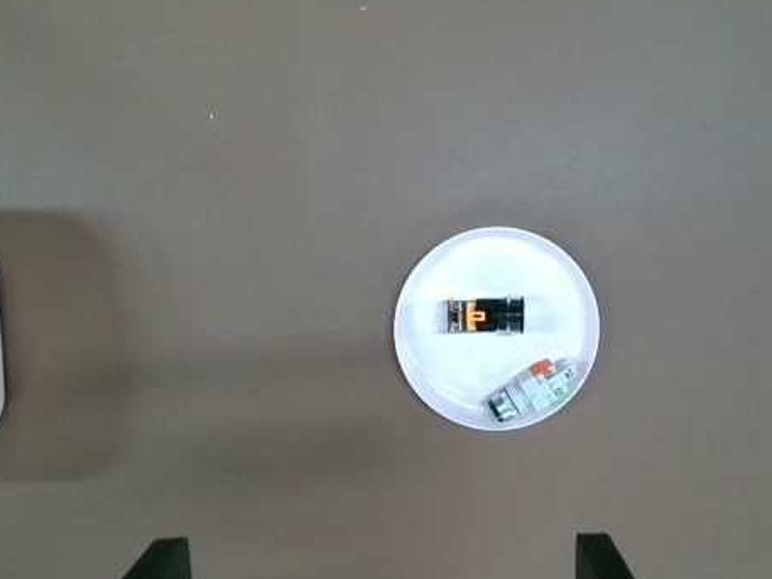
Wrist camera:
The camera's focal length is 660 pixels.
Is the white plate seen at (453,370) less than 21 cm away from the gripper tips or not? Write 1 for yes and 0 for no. 0
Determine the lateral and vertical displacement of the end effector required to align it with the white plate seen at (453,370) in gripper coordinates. 4.0 cm right and 4.8 cm down
